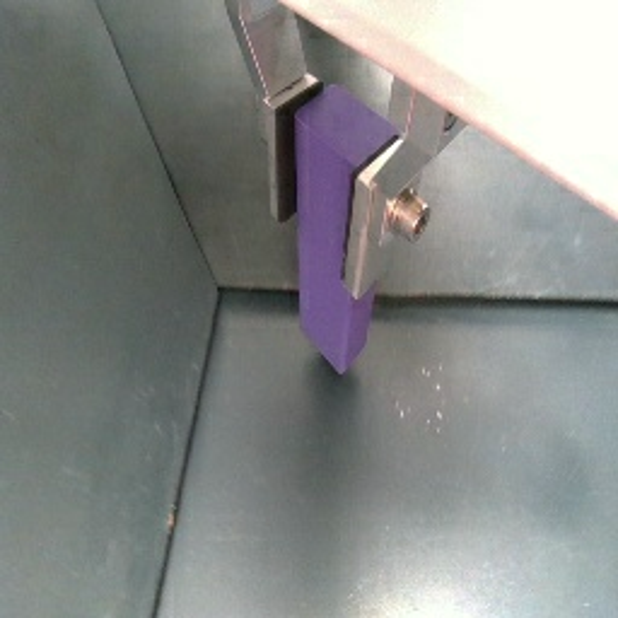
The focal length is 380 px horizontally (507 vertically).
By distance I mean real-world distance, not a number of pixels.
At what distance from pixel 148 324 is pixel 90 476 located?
0.061 meters

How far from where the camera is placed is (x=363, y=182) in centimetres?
11.8

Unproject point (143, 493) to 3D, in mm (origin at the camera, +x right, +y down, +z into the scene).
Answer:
(-71, 61, 169)

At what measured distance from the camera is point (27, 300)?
0.156 meters

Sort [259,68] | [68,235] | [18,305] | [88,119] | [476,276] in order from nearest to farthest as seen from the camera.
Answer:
[259,68], [18,305], [68,235], [88,119], [476,276]

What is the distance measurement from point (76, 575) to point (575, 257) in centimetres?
27.1

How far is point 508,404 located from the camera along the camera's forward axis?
20.1 centimetres

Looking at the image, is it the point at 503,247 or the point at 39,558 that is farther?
the point at 503,247

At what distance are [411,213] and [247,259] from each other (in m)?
0.135

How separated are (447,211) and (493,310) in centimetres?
5.5

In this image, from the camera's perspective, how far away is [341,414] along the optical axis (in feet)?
0.669

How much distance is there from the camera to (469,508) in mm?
179

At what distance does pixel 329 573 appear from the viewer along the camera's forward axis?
0.556 ft

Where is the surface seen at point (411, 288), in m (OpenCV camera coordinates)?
(0.065, -0.010, 0.224)

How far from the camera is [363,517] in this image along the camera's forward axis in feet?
0.588

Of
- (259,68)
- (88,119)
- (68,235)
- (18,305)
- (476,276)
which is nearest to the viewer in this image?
(259,68)

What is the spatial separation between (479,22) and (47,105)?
0.201 meters

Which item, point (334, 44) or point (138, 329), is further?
point (334, 44)

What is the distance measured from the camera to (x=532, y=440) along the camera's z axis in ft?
0.629

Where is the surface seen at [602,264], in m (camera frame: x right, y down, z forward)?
(0.171, -0.020, 0.212)

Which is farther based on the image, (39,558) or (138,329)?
(138,329)

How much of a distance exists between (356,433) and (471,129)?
14.3cm

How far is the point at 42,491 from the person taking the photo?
0.142 metres
